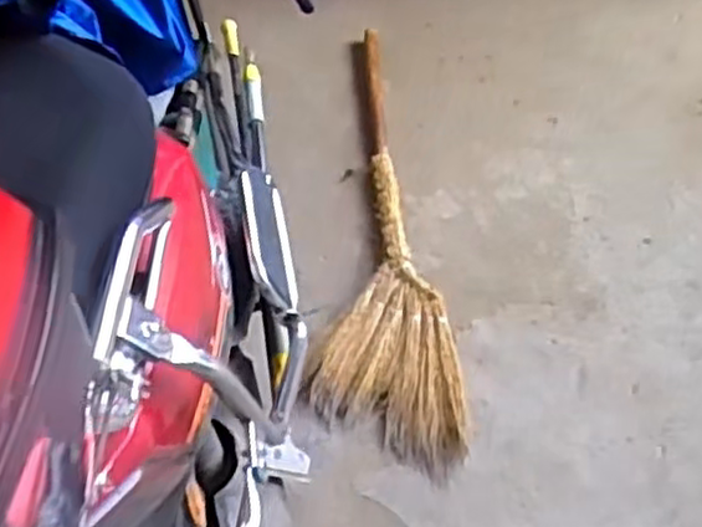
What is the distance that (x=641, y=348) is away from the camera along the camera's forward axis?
1646mm

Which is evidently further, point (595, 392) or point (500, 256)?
point (500, 256)

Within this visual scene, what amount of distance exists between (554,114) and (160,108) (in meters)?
1.056

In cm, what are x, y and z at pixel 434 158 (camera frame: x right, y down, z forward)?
(21.2, -26.7, 219.9)

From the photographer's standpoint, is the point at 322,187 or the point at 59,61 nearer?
the point at 59,61

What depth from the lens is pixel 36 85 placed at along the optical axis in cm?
107.5

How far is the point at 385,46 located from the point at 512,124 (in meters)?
0.385

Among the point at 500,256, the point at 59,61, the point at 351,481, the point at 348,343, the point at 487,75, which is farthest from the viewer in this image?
the point at 487,75

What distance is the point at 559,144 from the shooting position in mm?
2046

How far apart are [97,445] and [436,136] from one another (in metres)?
1.727

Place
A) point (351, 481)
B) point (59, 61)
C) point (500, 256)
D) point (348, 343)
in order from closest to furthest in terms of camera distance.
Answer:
1. point (59, 61)
2. point (351, 481)
3. point (348, 343)
4. point (500, 256)

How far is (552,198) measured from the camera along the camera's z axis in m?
1.898

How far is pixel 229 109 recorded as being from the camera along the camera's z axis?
65.06 inches

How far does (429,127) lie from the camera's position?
2.252 metres

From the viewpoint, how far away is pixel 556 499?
146.5 cm

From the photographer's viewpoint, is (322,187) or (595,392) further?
(322,187)

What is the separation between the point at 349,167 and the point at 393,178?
117 mm

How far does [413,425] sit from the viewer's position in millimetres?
1559

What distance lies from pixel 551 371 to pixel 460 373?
182mm

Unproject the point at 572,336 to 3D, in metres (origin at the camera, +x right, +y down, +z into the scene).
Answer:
(0.434, 0.142, 1.694)

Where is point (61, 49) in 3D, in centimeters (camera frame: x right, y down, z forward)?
(-36.6, -27.1, 109.6)

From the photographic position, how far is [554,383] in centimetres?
162.8

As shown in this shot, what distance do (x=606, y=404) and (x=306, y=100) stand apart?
3.282 feet
